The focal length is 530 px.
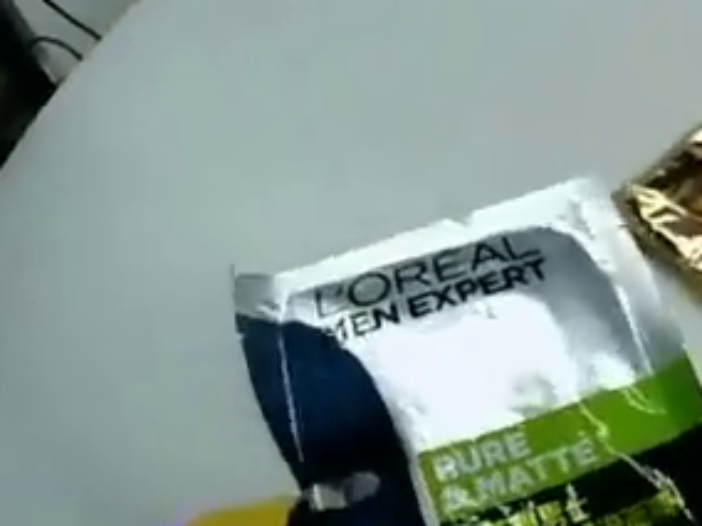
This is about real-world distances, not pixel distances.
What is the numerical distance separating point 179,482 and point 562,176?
153mm

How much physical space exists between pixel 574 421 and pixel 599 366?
0.02 metres

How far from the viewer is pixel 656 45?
0.559 feet

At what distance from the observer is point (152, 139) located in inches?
8.95

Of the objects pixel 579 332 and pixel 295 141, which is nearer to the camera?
pixel 579 332

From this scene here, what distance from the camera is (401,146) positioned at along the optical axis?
0.583 ft

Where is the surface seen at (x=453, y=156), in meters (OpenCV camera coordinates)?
(0.033, -0.035, 0.169)

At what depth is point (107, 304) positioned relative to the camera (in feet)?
0.61

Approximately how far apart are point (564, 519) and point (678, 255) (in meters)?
0.08

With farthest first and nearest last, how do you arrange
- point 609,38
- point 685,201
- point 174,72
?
1. point 174,72
2. point 609,38
3. point 685,201

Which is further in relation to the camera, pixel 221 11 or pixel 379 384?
pixel 221 11

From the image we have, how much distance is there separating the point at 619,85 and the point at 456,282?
0.325 ft

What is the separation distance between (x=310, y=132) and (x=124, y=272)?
0.09 metres

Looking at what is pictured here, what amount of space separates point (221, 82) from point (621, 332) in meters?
0.20

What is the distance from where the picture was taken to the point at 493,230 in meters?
0.15

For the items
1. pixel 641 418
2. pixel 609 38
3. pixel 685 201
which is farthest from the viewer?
pixel 609 38

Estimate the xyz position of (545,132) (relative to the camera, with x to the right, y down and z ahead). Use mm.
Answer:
(63, -45, 164)

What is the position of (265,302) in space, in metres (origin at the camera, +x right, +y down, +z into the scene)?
(-0.027, 0.012, 0.163)

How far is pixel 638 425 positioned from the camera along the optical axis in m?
0.11

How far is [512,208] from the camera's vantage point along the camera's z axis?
152 mm

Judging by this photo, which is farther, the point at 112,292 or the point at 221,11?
the point at 221,11

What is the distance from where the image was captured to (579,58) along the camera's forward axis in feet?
0.58

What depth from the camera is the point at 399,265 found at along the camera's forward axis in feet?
0.51
